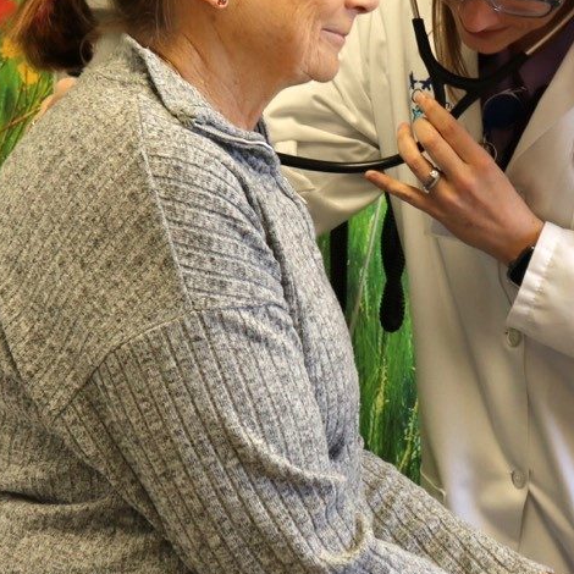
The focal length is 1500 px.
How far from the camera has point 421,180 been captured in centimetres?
153

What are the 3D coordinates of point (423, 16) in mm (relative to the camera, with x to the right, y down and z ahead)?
(155, -307, 1705)

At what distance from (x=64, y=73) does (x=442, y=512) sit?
2.10 ft

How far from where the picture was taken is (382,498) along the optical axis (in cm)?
148

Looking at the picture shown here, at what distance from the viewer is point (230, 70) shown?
4.42 ft

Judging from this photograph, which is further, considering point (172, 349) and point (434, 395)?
point (434, 395)

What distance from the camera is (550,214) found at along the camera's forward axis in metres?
1.63

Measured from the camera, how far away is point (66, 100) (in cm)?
127

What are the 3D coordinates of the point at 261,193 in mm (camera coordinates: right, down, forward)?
(-20, -77, 1238)

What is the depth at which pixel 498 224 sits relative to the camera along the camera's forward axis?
1.52m

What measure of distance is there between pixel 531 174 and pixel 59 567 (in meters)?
0.71

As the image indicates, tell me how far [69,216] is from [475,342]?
64 cm

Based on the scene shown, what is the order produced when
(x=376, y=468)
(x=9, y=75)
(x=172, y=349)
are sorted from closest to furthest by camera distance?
(x=172, y=349) < (x=376, y=468) < (x=9, y=75)

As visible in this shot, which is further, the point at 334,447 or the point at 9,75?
the point at 9,75

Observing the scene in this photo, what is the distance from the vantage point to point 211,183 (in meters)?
1.18

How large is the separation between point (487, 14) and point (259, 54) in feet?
0.92

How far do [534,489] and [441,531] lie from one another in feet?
0.75

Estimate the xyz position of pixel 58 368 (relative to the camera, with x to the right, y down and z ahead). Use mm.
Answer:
(-177, 63, 1168)

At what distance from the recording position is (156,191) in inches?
45.5

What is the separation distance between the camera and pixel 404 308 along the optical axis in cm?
191

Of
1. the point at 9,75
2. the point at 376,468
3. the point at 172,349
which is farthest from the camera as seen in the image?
the point at 9,75

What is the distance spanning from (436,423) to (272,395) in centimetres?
59
